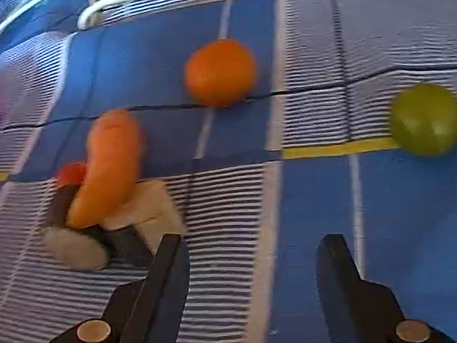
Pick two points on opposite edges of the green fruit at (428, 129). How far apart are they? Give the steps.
Physical size ≈ 3.1 cm
Opposite edges: (428, 83), (428, 156)
Size in the image = 156 − 83 = 73 px
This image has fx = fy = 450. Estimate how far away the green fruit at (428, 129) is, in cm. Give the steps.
Distance = focal length × physical size / size in the image = 450 × 3.1 / 73 = 19.1 cm
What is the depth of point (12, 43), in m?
0.411
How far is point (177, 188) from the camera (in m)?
0.219
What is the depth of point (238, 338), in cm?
15.4
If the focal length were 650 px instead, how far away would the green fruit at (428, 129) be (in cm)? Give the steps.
Distance = focal length × physical size / size in the image = 650 × 3.1 / 73 = 27.6 cm
